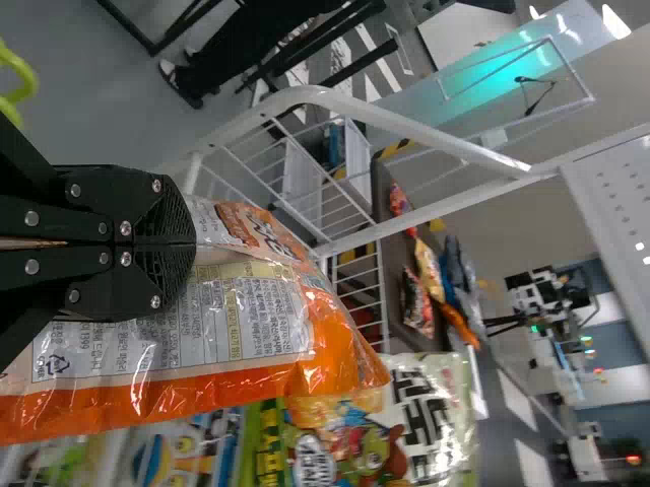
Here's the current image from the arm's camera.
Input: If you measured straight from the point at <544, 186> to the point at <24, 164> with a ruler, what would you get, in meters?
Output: 2.14
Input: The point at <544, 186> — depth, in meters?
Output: 1.91
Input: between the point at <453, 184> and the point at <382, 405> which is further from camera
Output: point at <453, 184>
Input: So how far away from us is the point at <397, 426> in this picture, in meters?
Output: 0.37
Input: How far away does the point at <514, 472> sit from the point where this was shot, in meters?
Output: 4.45
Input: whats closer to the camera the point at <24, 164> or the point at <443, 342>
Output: point at <24, 164>
